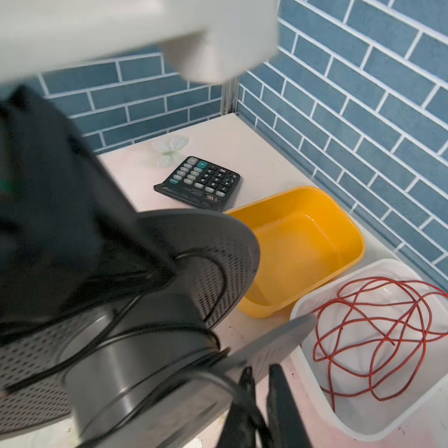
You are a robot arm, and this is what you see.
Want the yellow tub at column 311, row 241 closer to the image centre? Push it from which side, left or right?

Right.

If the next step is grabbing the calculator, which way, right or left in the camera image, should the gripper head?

Left.

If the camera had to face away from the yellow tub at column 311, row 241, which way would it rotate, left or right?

Left.

